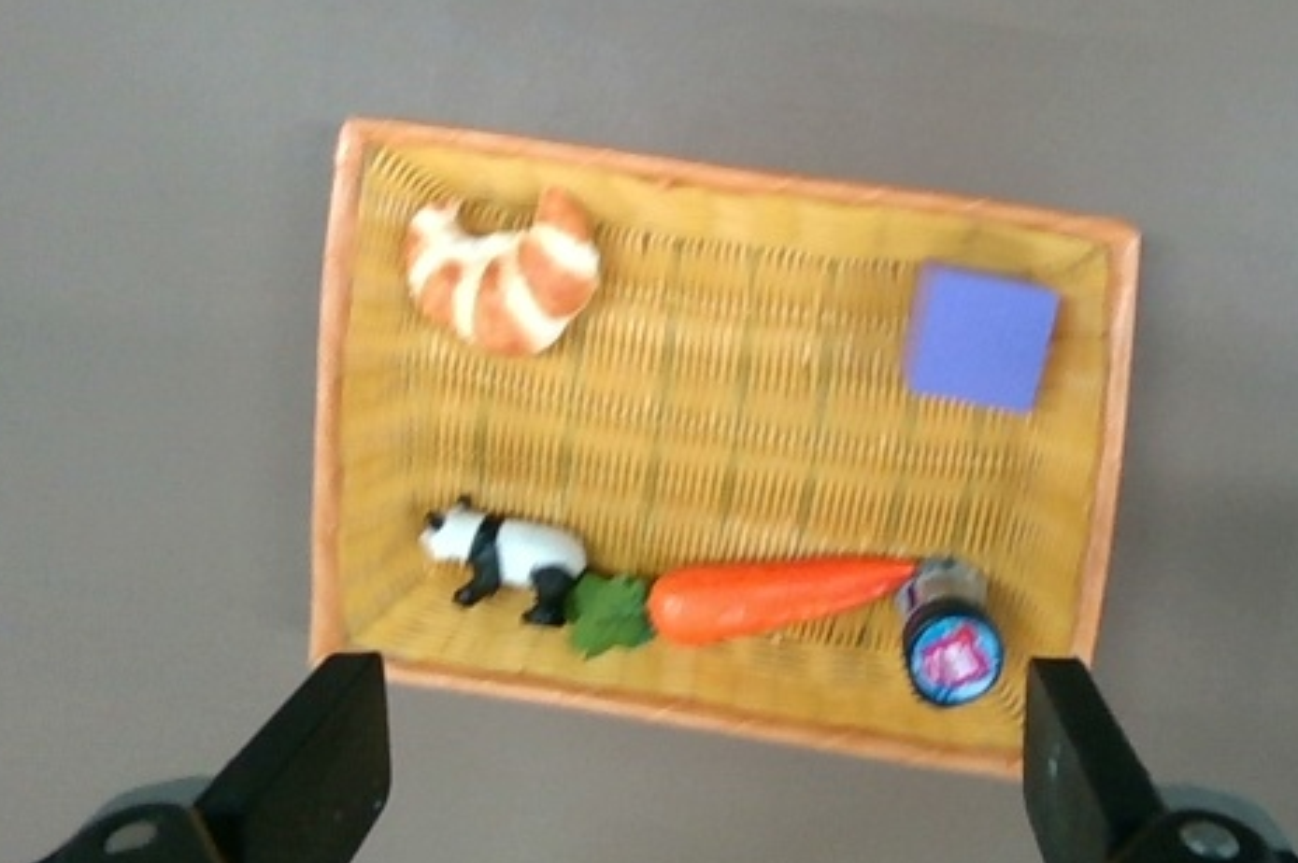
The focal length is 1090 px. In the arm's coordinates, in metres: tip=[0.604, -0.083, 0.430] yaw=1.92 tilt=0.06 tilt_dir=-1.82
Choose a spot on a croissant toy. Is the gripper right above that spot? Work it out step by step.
Croissant toy: pixel (506, 287)
Going straight down, the gripper lands at: (793, 381)
Gap right in the image ≈ -0.141 m
Gap up in the image ≈ 0.056 m
Image right, in the arm's axes = (cos(yaw), sin(yaw)) = (cos(1.92), sin(1.92)) = (-0.342, 0.940)
Image up, in the arm's axes = (-sin(yaw), cos(yaw)) = (-0.940, -0.342)
Move = gap right * image right + gap up * image up = -0.141 * (-0.342, 0.940) + 0.056 * (-0.940, -0.342) = (-0.004, -0.152) m
Target = tip + move = (0.604, -0.083) + (-0.004, -0.152) = (0.600, -0.235) m
Distance to move = sqrt((-0.004)^2 + (-0.152)^2) = 0.152 m
Lined up (within 0.02 m)? 0.152 >= 0.02, so no
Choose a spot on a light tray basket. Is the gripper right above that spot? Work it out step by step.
Light tray basket: pixel (724, 413)
Going straight down, the gripper lands at: (793, 381)
Gap right in the image ≈ -0.038 m
Gap up in the image ≈ -0.017 m
Image right, in the arm's axes = (cos(yaw), sin(yaw)) = (cos(1.92), sin(1.92)) = (-0.342, 0.940)
Image up, in the arm's axes = (-sin(yaw), cos(yaw)) = (-0.940, -0.342)
Move = gap right * image right + gap up * image up = -0.038 * (-0.342, 0.940) + (-0.017) * (-0.940, -0.342) = (0.029, -0.030) m
Target = tip + move = (0.604, -0.083) + (0.029, -0.030) = (0.633, -0.113) m
Distance to move = sqrt(0.029^2 + (-0.030)^2) = 0.042 m
Lined up (within 0.02 m)? 0.042 >= 0.02, so no
